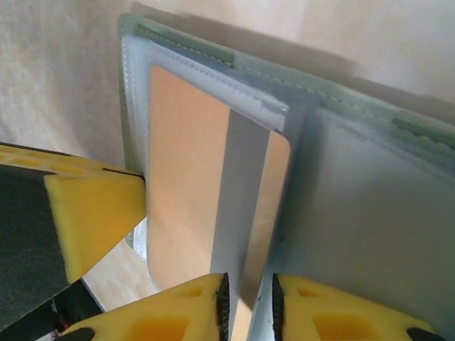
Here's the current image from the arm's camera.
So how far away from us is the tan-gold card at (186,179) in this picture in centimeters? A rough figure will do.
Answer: The tan-gold card at (186,179) sits about 11 cm away.
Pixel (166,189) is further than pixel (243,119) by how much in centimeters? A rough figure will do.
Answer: It's 4 cm deeper.
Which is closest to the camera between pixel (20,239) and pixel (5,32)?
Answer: Pixel (20,239).
